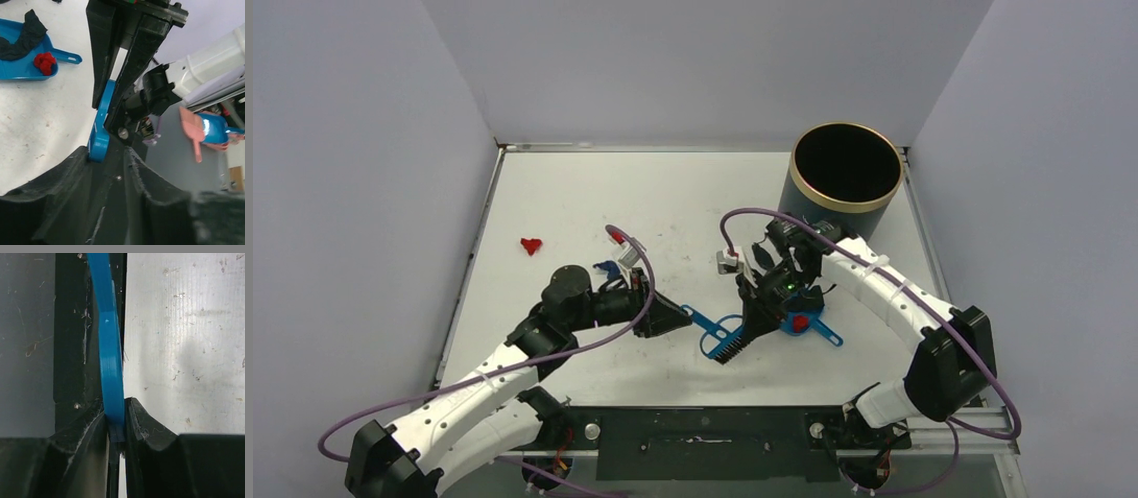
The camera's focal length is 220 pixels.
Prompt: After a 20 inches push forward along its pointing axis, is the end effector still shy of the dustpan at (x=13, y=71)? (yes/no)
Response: no

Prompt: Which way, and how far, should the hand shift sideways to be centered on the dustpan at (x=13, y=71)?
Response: left: 6.7 inches

